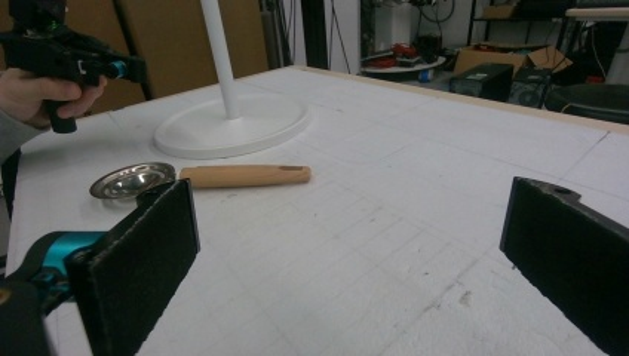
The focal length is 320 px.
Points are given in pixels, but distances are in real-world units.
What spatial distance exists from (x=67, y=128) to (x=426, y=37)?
10.236ft

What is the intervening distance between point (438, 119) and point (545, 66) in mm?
2313

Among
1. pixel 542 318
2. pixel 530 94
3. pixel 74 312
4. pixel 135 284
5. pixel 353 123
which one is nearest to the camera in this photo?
pixel 135 284

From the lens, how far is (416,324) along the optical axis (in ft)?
0.53

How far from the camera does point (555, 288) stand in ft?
0.25

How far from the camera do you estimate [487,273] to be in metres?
0.18

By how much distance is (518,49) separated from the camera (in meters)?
2.34

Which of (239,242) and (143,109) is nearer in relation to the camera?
(239,242)

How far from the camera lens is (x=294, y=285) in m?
0.19

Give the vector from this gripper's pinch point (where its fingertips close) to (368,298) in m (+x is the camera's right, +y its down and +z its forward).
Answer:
(0.021, 0.061, 0.066)

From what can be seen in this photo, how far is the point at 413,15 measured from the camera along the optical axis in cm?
303.0

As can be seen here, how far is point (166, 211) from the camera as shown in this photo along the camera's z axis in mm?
76

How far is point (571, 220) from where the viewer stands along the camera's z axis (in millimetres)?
71

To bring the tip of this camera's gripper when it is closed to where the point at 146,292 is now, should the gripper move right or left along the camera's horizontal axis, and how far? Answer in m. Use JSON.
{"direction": "left", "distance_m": 0.044}

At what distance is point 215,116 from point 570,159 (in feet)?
1.35

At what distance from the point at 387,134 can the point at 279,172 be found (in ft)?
0.49

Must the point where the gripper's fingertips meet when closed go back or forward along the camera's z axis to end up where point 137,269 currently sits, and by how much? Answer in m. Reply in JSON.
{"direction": "back", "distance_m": 0.049}

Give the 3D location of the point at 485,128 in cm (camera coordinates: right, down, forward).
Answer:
(19.3, -5.5, 36.1)

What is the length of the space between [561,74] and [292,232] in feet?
8.55

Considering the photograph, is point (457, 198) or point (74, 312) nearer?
point (74, 312)

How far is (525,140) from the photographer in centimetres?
32.8

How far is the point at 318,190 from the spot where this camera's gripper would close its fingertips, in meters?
0.17

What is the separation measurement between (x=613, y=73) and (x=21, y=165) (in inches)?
109.84

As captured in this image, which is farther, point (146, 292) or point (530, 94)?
point (530, 94)

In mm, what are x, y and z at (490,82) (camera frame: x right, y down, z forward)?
(835, -452, 1520)

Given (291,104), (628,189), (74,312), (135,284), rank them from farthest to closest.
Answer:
(291,104) > (628,189) > (74,312) > (135,284)

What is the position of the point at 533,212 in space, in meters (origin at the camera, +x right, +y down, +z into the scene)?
(0.054, 0.009, 0.079)
